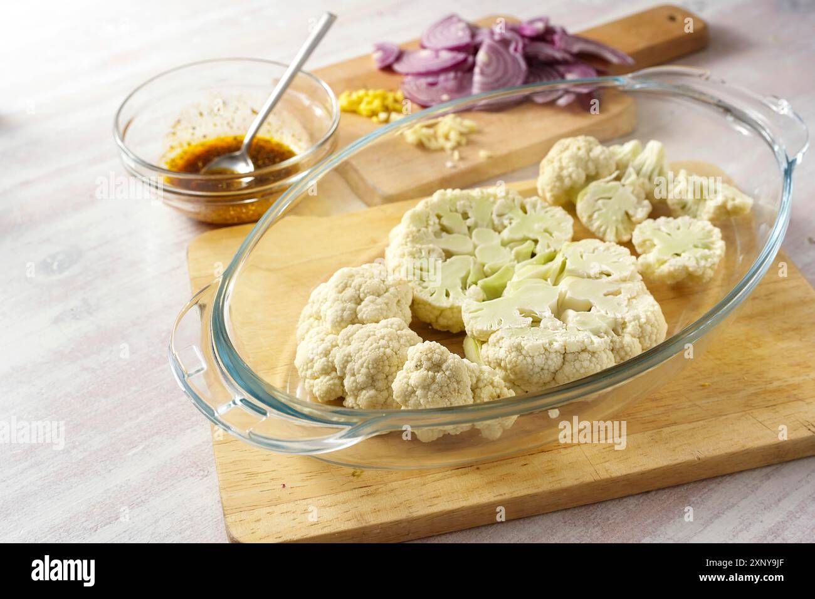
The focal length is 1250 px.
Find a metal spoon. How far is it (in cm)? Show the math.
Location: (269, 103)
Opposite edges: (226, 170), (331, 14)
Apparent span = √((331 − 226)² + (170 − 14)²) = 188 px
True span ≈ 11.5 cm
Distance from the camera = focal length × true span / apparent span = 1250 × 11.5 / 188 = 76.5 cm
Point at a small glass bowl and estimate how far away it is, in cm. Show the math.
Location: (222, 115)
Opposite edges: (116, 143), (338, 121)
Apparent span = √((338 − 116)² + (143 − 121)²) = 223 px
True span ≈ 14.2 cm
Distance from the camera = focal length × true span / apparent span = 1250 × 14.2 / 223 = 79.6 cm
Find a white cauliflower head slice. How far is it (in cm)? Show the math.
Location: (470, 248)
Opposite edges: (402, 277), (562, 208)
Apparent span = √((562 − 402)² + (277 − 208)²) = 174 px
True span ≈ 9.3 cm
Distance from the camera = focal length × true span / apparent span = 1250 × 9.3 / 174 = 66.8 cm
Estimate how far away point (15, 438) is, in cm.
63.7
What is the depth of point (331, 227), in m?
0.700
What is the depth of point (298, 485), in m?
0.591
